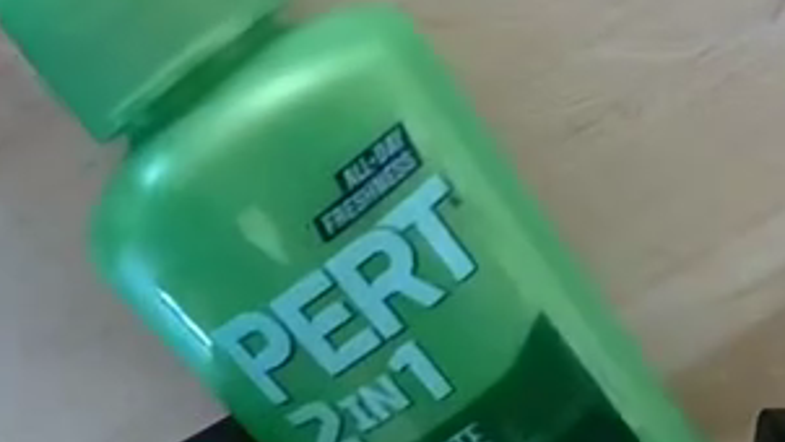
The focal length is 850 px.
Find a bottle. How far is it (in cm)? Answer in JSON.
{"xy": [326, 245], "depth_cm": 7.1}
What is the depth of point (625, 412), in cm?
8.4
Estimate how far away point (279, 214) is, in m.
0.07
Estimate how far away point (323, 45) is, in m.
0.07
